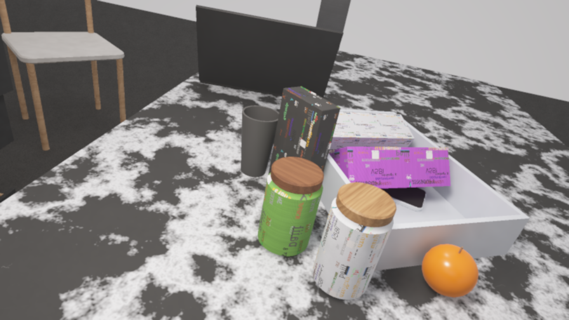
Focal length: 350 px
Depth-wise, the surface at (x=390, y=117) or the box located at (x=394, y=166): which comes first?
box located at (x=394, y=166)
I need to know: is the jar located at (x=290, y=206) nearer the camera than the cup located at (x=257, y=139) is?
yes
What's the camera's distance to the surface at (x=54, y=161)? (in cm) Digits only.
167.4
At what distance from the camera does the surface at (x=300, y=239) appear? (in cm) Digits only.
46.2
camera to the surface at (x=513, y=221) distance pls
(in cm) Digits only.
51.8
How far does the camera sit from the surface at (x=558, y=141)? (in cm) Digits only.
108.2
